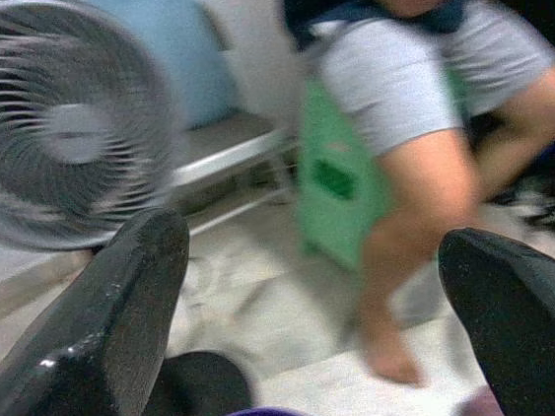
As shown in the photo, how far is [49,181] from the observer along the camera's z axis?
46.1 centimetres

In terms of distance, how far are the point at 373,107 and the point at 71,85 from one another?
432mm

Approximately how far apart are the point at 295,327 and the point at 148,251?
38.94 inches

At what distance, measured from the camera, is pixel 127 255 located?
7.4 cm

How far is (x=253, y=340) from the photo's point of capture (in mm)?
999

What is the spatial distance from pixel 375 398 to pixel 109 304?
35.93 inches

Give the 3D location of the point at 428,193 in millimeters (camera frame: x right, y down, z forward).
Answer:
(232, -22, 610)

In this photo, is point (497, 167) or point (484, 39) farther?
point (497, 167)

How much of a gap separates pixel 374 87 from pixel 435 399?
656 mm

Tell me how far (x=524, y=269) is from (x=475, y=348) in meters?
0.025

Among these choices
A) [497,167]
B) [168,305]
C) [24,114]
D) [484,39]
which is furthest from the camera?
[497,167]

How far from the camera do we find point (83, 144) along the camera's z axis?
0.469 m

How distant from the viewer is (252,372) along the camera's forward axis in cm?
92.7

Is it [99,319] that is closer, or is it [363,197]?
[99,319]

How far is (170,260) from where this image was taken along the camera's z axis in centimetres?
8.7

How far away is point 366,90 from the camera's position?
659 millimetres

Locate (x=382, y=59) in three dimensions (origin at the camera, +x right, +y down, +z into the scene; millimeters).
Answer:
(176, -247, 666)

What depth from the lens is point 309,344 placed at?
0.970 metres

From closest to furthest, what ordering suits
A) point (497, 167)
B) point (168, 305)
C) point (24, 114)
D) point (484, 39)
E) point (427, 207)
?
point (168, 305) < point (24, 114) < point (427, 207) < point (484, 39) < point (497, 167)

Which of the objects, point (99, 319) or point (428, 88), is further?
point (428, 88)

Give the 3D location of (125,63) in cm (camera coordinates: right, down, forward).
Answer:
(-17.9, -17.1, 48.3)

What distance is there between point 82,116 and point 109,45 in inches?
3.43

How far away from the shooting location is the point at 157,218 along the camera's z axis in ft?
0.292
